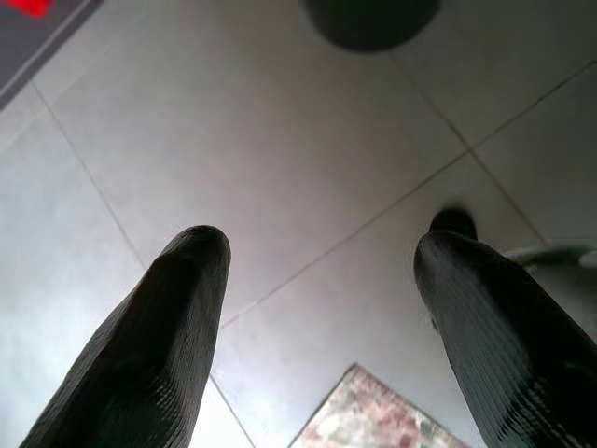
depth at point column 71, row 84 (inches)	31.3
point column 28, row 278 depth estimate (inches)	32.7
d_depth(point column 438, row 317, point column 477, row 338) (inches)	0.8
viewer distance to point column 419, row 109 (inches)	24.5
